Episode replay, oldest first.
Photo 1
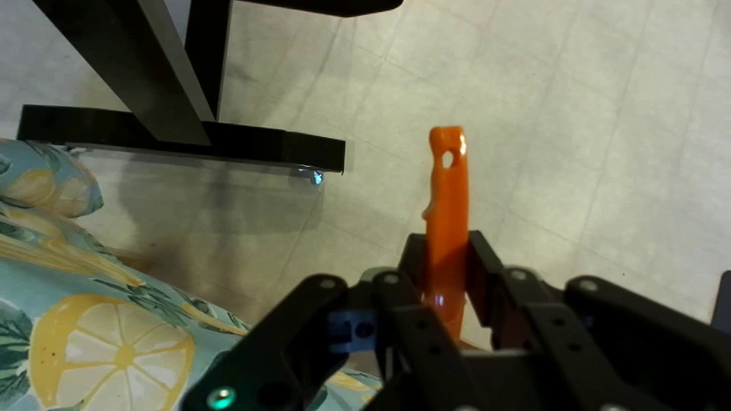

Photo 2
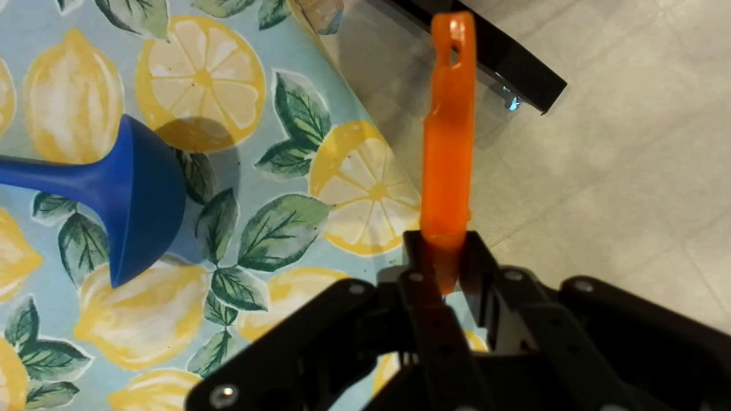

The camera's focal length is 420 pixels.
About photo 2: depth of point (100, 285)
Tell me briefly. Roughly 25.4 cm from the viewpoint.
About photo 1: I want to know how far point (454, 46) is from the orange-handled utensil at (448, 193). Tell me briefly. ~112.9 cm
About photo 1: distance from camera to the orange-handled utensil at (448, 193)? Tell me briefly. Approximately 15.8 cm.
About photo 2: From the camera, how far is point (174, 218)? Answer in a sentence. It's 21.5 cm away.
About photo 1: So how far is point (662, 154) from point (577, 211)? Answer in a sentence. That's roughly 35.2 cm.
